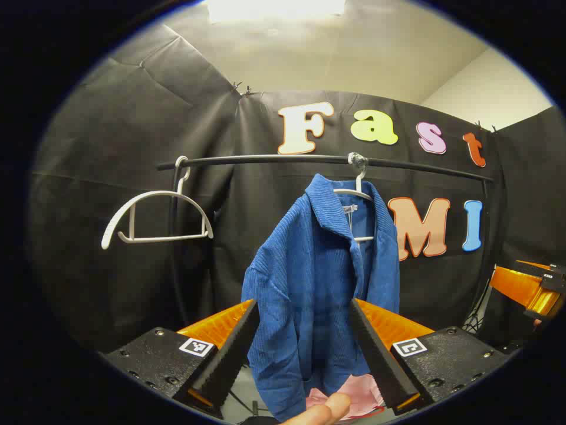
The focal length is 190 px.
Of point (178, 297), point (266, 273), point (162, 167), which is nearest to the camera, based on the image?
point (266, 273)

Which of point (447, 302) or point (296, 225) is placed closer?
point (296, 225)

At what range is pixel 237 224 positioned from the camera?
75.4 cm

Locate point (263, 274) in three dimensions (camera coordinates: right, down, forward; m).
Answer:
(-0.023, 0.078, 0.199)

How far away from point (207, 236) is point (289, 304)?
0.58 m

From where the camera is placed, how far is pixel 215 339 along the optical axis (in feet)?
0.25

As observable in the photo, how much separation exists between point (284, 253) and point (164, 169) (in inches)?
13.44

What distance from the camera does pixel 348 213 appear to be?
0.34 metres

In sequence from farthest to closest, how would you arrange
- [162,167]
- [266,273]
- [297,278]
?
1. [162,167]
2. [297,278]
3. [266,273]

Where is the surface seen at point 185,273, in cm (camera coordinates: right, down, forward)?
(-34.2, 23.0, 55.8)

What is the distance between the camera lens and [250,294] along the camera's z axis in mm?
194

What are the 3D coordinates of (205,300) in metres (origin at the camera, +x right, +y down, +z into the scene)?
(-0.325, 0.398, 0.642)

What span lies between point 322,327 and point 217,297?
2.016 ft

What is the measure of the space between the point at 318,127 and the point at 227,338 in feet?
2.75

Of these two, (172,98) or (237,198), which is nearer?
(172,98)

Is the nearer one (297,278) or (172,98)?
(297,278)

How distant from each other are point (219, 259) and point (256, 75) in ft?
5.94

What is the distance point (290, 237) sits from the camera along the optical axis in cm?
22.2

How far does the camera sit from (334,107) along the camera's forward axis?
0.74 meters

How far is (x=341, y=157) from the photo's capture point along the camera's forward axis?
33.3 cm

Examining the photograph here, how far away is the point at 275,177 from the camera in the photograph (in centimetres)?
76.2

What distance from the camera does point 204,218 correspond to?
485mm

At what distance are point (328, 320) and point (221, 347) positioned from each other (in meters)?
0.21
